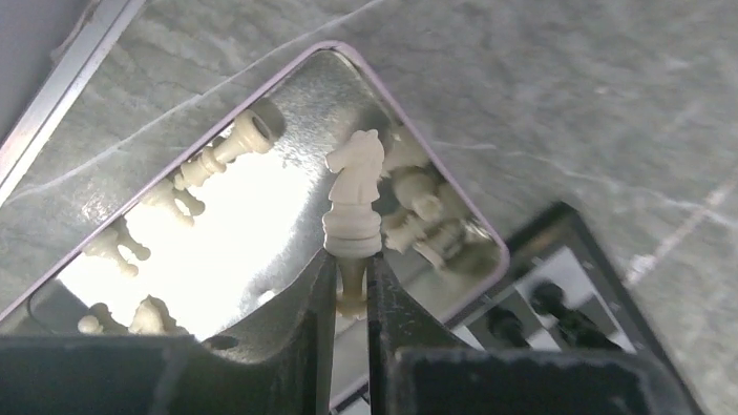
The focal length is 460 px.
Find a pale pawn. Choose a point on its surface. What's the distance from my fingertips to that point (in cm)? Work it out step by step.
Where the fingertips would meet: pixel (353, 256), depth ≈ 14.9 cm
Pale pawn: pixel (251, 137), depth ≈ 19.6 cm
Forward = object depth - fingertip depth = 19.6 - 14.9 = 4.7 cm
Right of the fingertips ≈ -4.6 cm
Down from the fingertips ≈ -4.6 cm
Straight-line distance = √(forward² + right² + down²) = √(4.7² + (-4.6)² + (-4.6)²) = 8.0 cm
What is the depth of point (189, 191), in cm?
20.2
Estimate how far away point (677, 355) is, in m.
0.275
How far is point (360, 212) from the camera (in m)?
0.142
